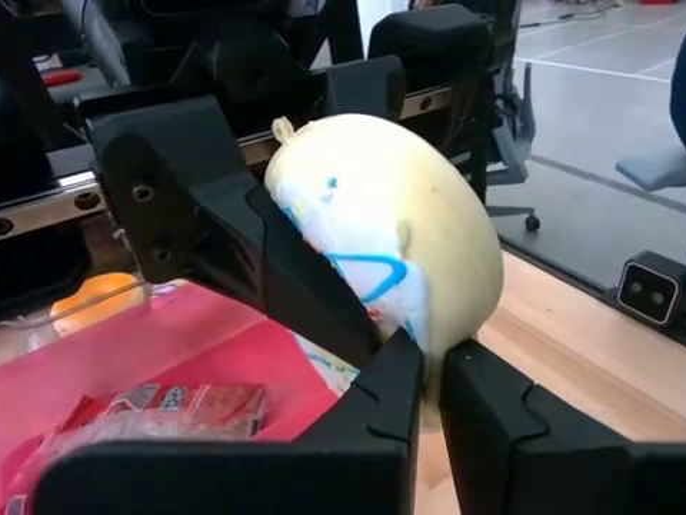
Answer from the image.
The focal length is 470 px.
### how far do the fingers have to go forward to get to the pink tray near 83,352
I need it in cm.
21.5 cm

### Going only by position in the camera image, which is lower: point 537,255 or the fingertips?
the fingertips

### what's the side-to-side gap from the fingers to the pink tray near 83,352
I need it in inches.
9.8 in to the left

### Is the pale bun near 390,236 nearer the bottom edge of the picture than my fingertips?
no

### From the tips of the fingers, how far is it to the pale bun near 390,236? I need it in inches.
1.3 in

